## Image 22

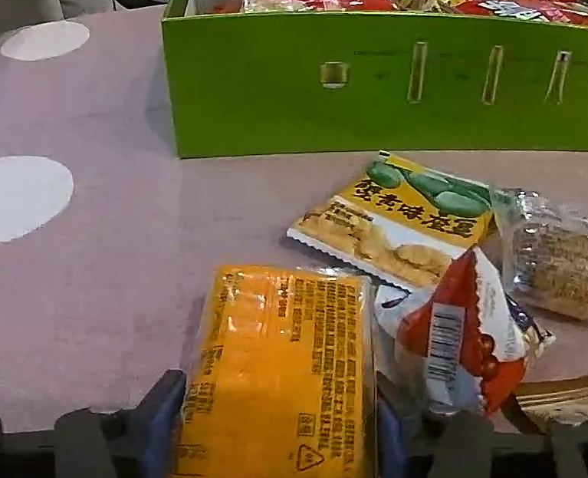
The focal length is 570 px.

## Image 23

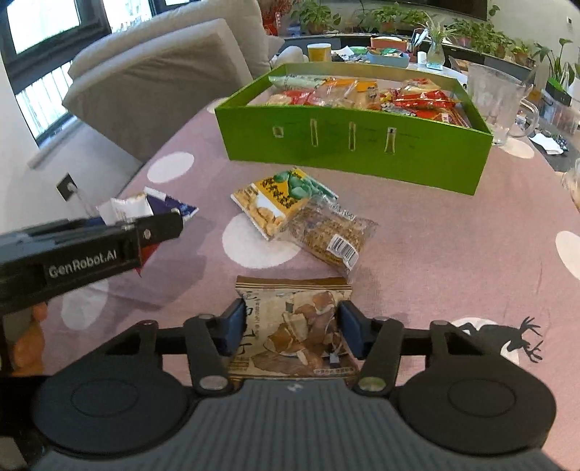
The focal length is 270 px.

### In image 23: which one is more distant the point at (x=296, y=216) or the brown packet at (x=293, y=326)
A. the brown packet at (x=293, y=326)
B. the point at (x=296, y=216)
B.

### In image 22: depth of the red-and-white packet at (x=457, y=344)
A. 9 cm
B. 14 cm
B.

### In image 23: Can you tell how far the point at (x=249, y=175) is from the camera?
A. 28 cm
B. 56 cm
A.

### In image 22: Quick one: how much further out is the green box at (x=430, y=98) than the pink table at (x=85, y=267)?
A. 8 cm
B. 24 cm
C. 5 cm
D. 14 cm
C.

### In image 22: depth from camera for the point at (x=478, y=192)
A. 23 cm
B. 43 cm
A.

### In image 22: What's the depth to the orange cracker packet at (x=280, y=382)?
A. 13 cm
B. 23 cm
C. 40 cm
A.

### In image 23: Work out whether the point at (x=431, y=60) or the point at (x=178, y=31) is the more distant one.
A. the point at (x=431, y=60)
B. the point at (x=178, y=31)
A.

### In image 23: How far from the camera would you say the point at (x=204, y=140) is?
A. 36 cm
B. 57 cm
A.

